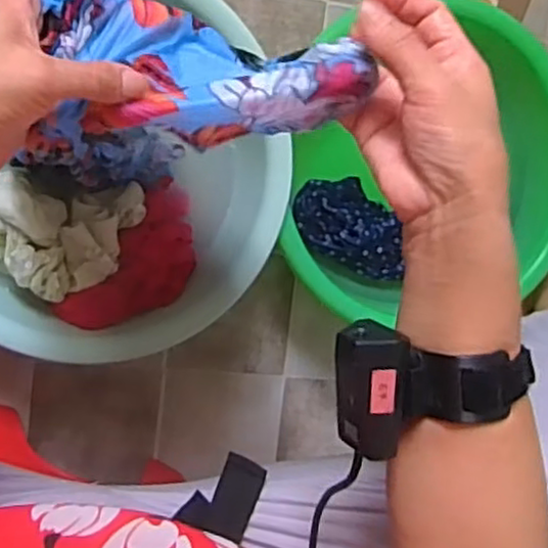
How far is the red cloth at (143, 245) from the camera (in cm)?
74.3
